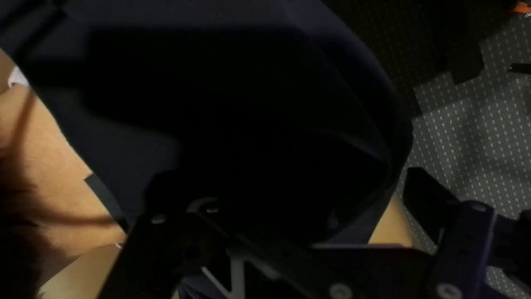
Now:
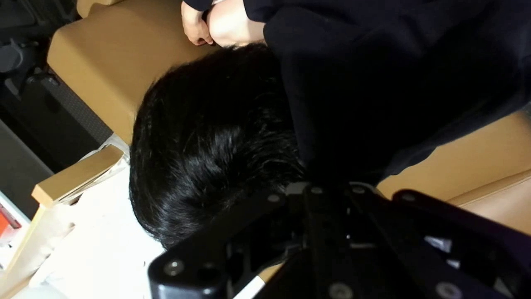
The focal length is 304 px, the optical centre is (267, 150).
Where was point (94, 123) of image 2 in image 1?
out of view
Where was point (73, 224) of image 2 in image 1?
out of view
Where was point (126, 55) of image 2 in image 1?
out of view
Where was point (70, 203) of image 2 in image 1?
out of view
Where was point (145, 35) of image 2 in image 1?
out of view
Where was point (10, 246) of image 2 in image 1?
out of view
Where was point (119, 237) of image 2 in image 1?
out of view
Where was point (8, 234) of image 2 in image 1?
out of view
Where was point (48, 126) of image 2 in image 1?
out of view
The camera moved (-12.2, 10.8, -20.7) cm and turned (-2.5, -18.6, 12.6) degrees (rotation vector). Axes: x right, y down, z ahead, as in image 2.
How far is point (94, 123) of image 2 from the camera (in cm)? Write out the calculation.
In image 1: out of view, so can't triangulate
Depth by eye ≈ 206.5 cm
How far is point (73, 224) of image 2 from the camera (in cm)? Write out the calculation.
In image 1: out of view, so can't triangulate
Depth by eye ≈ 124.7 cm
